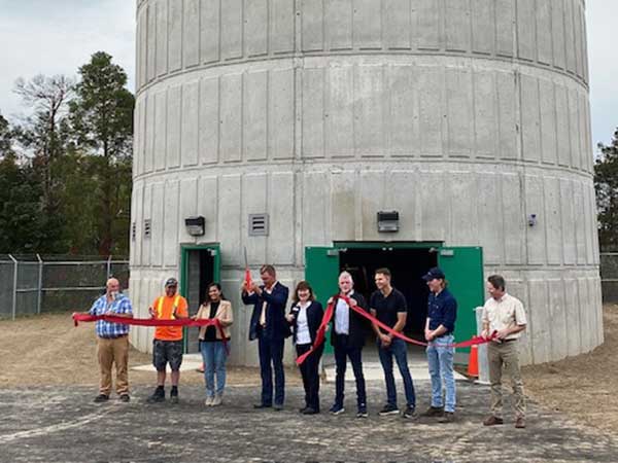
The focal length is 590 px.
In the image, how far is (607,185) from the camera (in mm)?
37938

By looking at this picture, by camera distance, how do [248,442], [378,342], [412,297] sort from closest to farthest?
1. [248,442]
2. [378,342]
3. [412,297]

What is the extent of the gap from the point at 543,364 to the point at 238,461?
27.0ft

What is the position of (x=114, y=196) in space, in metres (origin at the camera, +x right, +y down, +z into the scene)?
(-12.95, -2.37, 39.53)

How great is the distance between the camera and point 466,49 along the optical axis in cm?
1221

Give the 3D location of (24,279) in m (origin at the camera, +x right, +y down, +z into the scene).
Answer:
(-11.05, 1.86, 23.00)

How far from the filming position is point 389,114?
11836 millimetres

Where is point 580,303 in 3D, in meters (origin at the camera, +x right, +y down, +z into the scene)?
(5.93, 1.56, 12.95)

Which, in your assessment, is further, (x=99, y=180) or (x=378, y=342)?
(x=99, y=180)

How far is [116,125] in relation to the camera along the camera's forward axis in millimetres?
38344

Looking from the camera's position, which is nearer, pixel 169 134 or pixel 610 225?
pixel 169 134

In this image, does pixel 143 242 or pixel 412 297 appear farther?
pixel 412 297

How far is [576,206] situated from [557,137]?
63.1 inches

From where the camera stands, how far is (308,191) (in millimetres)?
11852

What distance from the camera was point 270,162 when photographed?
12109mm

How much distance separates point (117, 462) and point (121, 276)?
22998 mm

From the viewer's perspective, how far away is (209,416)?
766 centimetres

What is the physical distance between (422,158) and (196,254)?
5.26 metres

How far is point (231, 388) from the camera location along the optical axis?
962 centimetres

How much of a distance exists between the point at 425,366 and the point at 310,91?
5920 millimetres

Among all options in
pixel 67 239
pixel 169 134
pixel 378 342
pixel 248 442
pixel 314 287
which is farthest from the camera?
pixel 67 239

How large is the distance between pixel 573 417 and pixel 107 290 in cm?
651

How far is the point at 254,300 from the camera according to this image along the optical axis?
810 centimetres
